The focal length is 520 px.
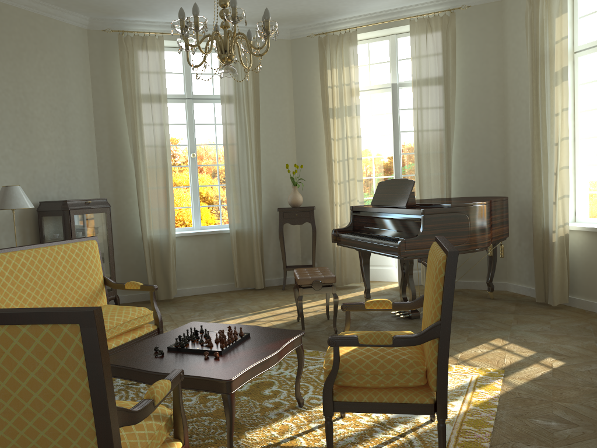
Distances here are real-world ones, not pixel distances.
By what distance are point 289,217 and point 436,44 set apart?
113 inches

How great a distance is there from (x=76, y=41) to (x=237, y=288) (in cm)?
376

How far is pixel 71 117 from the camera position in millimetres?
6224

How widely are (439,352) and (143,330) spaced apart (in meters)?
2.33

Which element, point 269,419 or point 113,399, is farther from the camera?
point 269,419

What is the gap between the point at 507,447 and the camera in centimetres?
269

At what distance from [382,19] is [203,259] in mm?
3969

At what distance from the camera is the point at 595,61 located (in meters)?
5.38

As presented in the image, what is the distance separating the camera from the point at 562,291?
5.35 m

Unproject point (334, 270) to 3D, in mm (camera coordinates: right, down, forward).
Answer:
(497, 651, 7168)

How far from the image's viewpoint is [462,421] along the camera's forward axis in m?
2.99

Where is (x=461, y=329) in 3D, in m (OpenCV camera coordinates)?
(1.52, 0.99, 4.83)

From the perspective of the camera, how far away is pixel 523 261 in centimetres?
610

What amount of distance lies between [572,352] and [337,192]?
3.70 meters

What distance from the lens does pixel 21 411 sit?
1.58 meters

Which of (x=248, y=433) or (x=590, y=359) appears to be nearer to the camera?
(x=248, y=433)

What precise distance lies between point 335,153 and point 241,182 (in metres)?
1.34

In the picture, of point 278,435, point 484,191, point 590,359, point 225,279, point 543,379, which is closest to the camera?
point 278,435

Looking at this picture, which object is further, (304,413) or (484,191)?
(484,191)

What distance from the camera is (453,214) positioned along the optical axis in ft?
15.1

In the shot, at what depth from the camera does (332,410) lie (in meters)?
2.45

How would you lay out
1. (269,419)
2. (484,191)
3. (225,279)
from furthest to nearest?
1. (225,279)
2. (484,191)
3. (269,419)

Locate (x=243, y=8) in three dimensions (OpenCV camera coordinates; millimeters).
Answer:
(-664, -2624, 6298)
